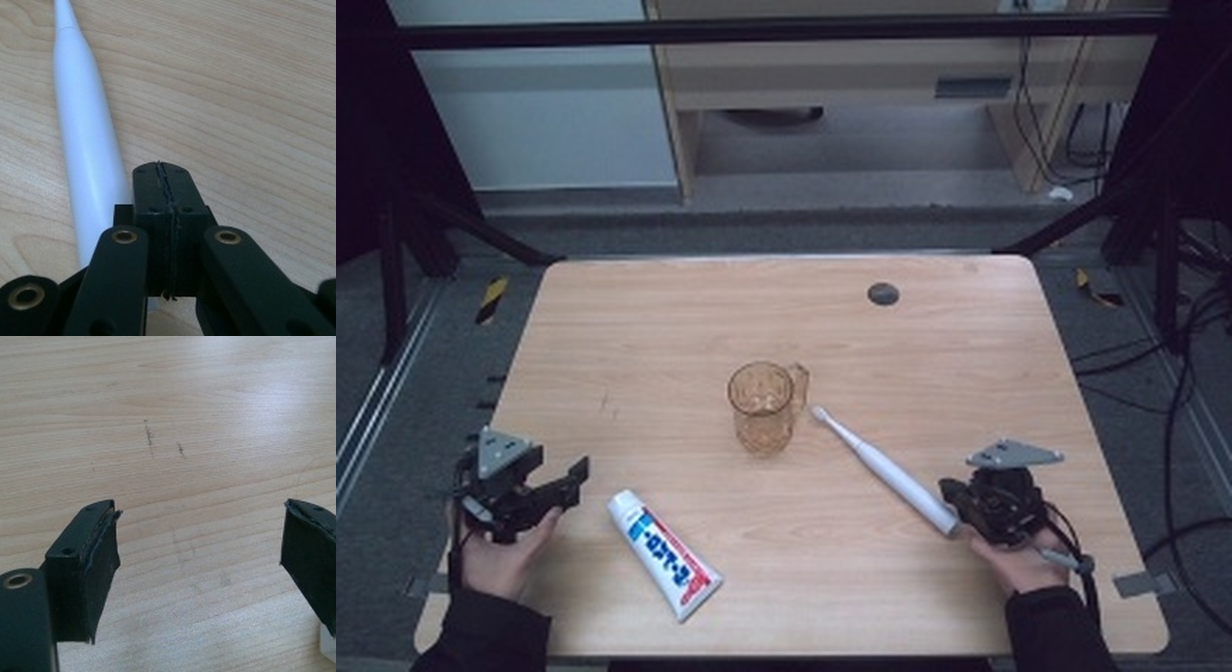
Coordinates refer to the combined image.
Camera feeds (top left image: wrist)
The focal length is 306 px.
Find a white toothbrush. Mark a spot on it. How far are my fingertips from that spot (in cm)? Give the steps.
Where the fingertips would meet: at (156, 185), depth: about 11.2 cm
White toothbrush: at (89, 151), depth: about 13.6 cm
Forward = object depth - fingertip depth = 13.6 - 11.2 = 2.4 cm
Right of the fingertips: about -2.8 cm
Down from the fingertips: about -1.4 cm
Total distance = sqrt(forward^2 + right^2 + down^2) = sqrt(2.4^2 + (-2.8)^2 + (-1.4)^2) = 3.9 cm
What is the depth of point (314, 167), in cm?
14.0
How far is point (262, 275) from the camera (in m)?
0.058
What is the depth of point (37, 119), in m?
0.164
